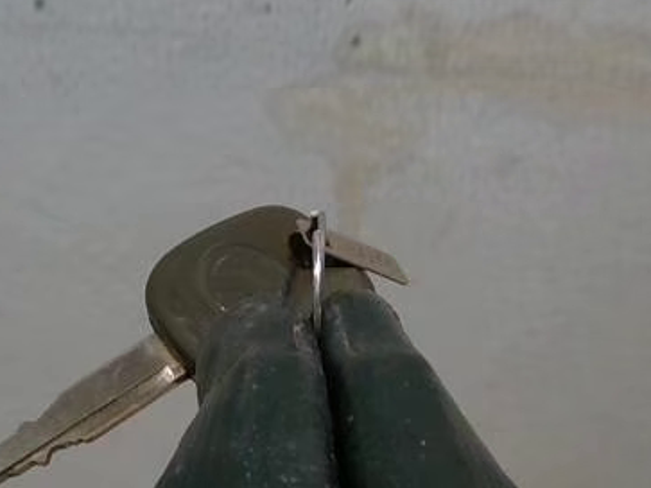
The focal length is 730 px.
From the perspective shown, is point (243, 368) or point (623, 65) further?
point (623, 65)

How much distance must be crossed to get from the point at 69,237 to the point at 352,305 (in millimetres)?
241

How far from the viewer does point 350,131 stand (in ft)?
0.944

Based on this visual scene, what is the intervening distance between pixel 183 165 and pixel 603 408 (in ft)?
0.749

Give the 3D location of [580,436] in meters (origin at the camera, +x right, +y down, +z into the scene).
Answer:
(0.124, 0.095, 0.367)

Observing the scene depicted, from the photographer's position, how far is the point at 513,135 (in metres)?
0.290

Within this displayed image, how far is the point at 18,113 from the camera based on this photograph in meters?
0.278

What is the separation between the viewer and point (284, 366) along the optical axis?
0.070m

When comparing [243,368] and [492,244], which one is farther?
[492,244]

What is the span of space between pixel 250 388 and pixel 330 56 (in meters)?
0.221

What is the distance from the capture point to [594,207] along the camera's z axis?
12.03 inches

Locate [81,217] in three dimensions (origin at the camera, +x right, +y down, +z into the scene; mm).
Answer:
(-104, -11, 301)

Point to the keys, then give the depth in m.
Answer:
(217,289), 0.112 m

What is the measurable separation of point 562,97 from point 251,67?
0.116 meters

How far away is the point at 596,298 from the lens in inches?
12.88

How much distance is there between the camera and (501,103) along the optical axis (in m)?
0.284

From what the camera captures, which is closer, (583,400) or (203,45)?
(203,45)

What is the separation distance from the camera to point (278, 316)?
8.4 cm
